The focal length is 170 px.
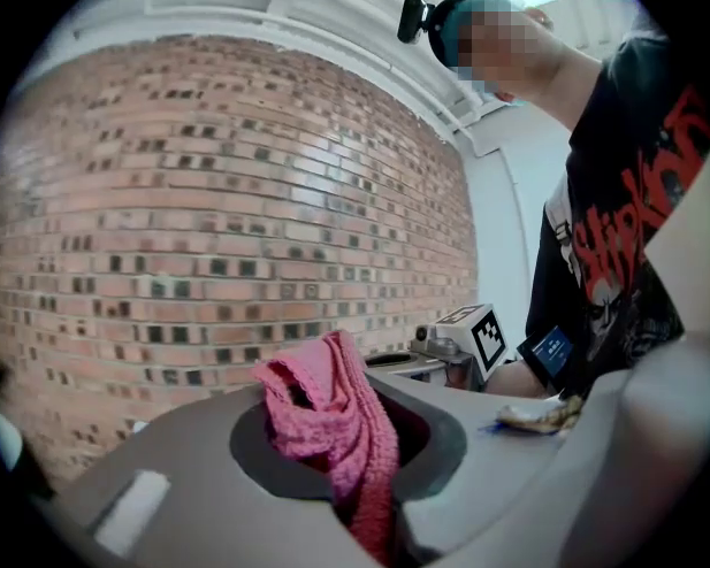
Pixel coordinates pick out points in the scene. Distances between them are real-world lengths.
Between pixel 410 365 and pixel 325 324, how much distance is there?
43.9 centimetres

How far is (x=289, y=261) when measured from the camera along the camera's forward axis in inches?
19.96

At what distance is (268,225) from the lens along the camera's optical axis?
0.47 m

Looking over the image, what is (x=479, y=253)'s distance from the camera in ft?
3.87

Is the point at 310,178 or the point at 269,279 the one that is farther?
the point at 310,178

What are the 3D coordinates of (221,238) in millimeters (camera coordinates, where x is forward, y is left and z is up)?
(408, 369, 125)

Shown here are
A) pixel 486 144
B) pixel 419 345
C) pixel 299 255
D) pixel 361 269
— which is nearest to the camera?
pixel 419 345

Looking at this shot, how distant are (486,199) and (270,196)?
148.4 centimetres

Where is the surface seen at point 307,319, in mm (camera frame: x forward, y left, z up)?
(533, 149, -111)

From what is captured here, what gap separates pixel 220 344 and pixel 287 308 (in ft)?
0.72

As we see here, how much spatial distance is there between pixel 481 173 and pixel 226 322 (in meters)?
1.86

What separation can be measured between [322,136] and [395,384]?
0.80 m

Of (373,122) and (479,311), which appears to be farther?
(373,122)

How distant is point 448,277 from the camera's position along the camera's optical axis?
94.4 cm

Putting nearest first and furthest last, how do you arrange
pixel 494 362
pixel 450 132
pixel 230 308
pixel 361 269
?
1. pixel 494 362
2. pixel 230 308
3. pixel 361 269
4. pixel 450 132

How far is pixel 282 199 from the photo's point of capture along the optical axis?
19.42 inches

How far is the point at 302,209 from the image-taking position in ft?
1.73

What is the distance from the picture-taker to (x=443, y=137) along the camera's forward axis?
1078 mm

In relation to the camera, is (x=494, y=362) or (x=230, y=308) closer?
(x=494, y=362)

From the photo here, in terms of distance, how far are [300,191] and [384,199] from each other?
365 mm

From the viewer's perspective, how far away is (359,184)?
641 mm

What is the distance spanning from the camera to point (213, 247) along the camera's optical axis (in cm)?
39.7

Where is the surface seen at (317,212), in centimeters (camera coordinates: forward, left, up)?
(55.3, 12.7, 24.1)
